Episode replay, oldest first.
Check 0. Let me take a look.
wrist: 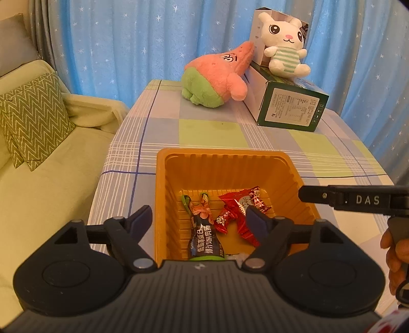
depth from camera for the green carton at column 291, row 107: The range from the camera to the green carton at column 291, row 107 is 0.446 meters.
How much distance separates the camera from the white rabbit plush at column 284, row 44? The white rabbit plush at column 284, row 44 appears at a camera distance of 0.372 meters.
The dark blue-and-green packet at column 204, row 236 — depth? The camera is separated from the dark blue-and-green packet at column 204, row 236 by 0.226 meters.
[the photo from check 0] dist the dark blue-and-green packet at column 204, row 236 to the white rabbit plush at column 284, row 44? The direct distance between the dark blue-and-green packet at column 204, row 236 and the white rabbit plush at column 284, row 44 works out to 0.457 meters.
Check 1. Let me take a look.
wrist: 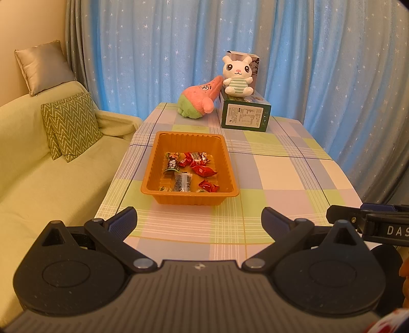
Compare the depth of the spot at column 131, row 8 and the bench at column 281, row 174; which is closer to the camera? Out of the spot at column 131, row 8 and the bench at column 281, row 174, closest to the camera is the bench at column 281, row 174.
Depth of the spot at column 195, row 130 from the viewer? Looking through the camera, the spot at column 195, row 130 is about 0.767 meters away.
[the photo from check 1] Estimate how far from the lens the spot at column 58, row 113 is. Seen from the camera, the spot at column 58, row 113 lies at a depth of 0.921 meters.
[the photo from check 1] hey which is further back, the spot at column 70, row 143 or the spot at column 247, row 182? Checking the spot at column 70, row 143 against the spot at column 247, row 182, the farther from the camera turns out to be the spot at column 70, row 143.
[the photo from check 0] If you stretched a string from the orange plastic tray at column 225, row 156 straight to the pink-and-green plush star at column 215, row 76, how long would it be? The estimated distance from the pink-and-green plush star at column 215, row 76 to the orange plastic tray at column 225, row 156 is 0.263 meters.
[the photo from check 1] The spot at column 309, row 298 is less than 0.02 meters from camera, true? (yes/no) no
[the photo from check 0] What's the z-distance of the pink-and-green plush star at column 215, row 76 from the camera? From the lens, the pink-and-green plush star at column 215, row 76 is about 0.448 meters away.
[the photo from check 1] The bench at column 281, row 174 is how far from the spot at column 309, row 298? The distance of the spot at column 309, row 298 from the bench at column 281, row 174 is about 0.593 meters.
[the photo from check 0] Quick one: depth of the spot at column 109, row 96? The picture puts the spot at column 109, row 96 at a depth of 1.016 meters.
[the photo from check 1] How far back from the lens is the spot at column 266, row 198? From the lens, the spot at column 266, row 198 is about 0.494 meters away.
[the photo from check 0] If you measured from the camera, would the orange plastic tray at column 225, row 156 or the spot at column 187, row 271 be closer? Between the orange plastic tray at column 225, row 156 and the spot at column 187, row 271, the lens is nearest to the spot at column 187, row 271.
